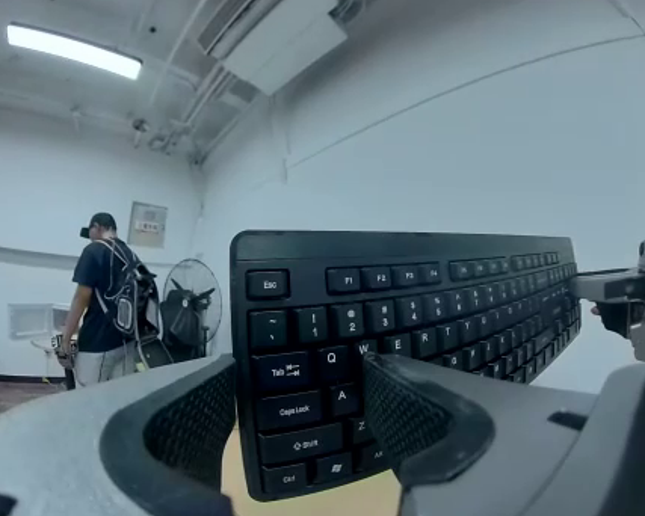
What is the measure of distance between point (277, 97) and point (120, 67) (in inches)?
54.16

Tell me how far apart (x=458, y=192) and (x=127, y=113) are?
3.174 meters

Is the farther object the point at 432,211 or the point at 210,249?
the point at 210,249

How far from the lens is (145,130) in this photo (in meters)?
1.709

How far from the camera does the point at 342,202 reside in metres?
1.389

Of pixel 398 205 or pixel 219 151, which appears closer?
pixel 398 205

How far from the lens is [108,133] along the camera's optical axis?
1.790 meters

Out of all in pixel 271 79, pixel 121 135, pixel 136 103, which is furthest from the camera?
pixel 121 135

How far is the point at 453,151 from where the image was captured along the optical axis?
100.1 cm

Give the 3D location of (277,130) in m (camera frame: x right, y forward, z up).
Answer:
(-0.372, 1.770, 1.105)

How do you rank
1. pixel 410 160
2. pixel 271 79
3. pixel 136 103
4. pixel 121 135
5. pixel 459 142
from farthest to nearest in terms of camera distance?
1. pixel 121 135
2. pixel 136 103
3. pixel 271 79
4. pixel 410 160
5. pixel 459 142

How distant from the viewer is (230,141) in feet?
7.742

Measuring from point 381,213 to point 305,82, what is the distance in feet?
4.782

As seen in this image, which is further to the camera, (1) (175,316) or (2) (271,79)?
(1) (175,316)

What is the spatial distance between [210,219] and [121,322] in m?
1.832

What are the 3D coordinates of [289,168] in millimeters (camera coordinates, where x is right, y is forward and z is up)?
(-254, 1717, 716)

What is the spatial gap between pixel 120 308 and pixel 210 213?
1842 millimetres

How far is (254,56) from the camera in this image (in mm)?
1254

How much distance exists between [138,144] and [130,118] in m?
0.348

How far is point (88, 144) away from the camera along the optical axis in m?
1.621

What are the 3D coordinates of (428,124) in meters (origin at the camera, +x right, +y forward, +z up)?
(0.585, 1.077, 0.704)

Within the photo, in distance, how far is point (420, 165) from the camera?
1103 millimetres

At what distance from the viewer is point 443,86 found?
3.325 ft
